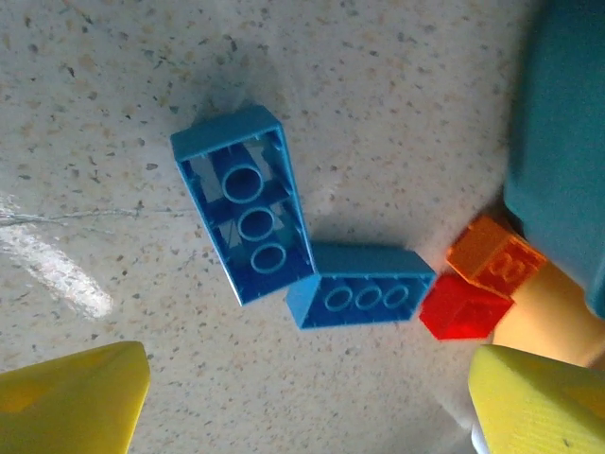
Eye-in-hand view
fingertips to the blue brick @ (232, 158) along approach axis: 40 millimeters
camera depth of the orange lego @ (492, 257): 185 millimeters
the blue brick @ (232, 158) left-right relation to gripper: left
